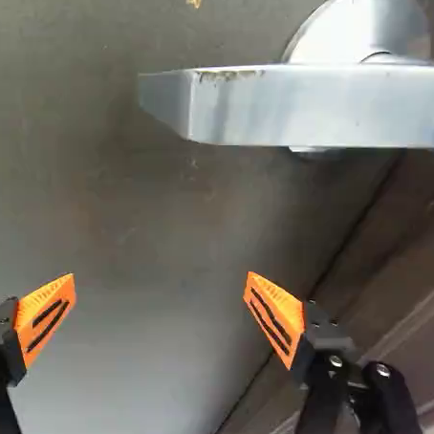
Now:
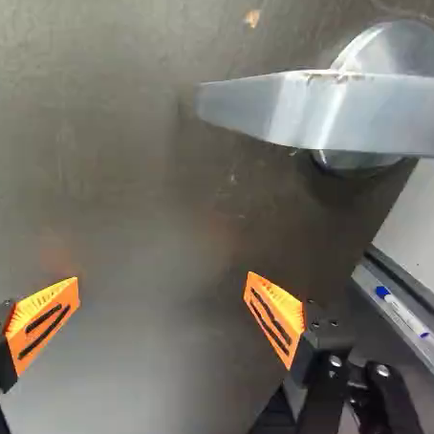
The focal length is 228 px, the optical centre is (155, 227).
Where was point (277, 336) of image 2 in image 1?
on the gripper
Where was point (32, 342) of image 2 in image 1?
on the gripper
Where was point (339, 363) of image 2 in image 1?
on the gripper
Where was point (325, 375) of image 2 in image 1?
on the gripper
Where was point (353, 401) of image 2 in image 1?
on the gripper
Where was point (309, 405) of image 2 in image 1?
on the gripper
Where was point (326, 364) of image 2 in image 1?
on the gripper
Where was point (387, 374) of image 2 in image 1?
on the gripper
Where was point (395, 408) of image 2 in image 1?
on the gripper
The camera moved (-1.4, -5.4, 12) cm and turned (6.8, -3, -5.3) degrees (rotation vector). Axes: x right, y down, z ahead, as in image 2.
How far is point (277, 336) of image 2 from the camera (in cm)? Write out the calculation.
Match in image 1: it moves with the camera, so can't triangulate
Depth by eye ≈ 13.6 cm
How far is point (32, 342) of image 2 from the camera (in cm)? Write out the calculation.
Match in image 1: it moves with the camera, so can't triangulate
Depth by eye ≈ 13.0 cm
